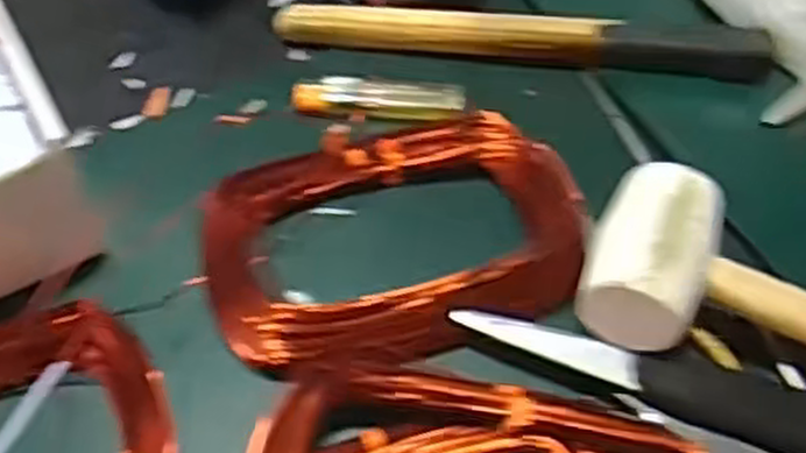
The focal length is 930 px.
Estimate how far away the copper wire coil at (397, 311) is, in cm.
43.4
